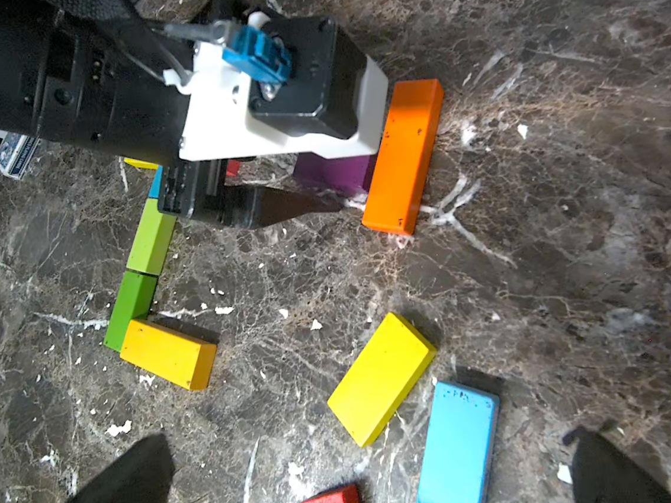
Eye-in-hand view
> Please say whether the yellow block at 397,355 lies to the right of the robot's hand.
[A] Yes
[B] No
[A] Yes
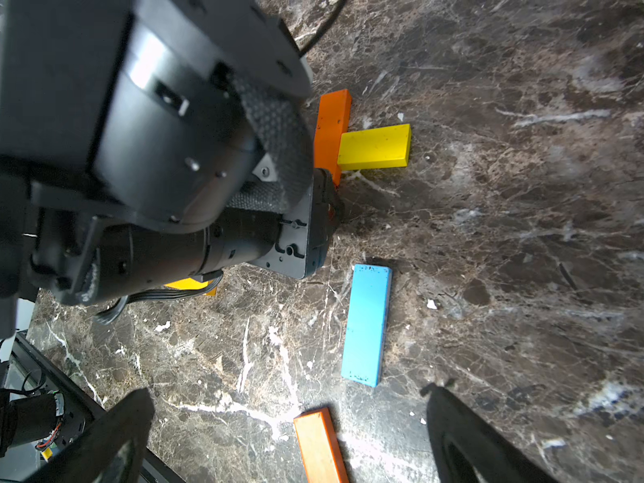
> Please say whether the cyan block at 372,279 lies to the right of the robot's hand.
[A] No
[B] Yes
[B] Yes
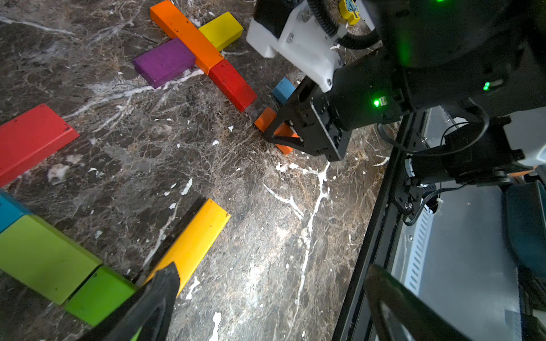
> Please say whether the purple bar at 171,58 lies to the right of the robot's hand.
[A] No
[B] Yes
[A] No
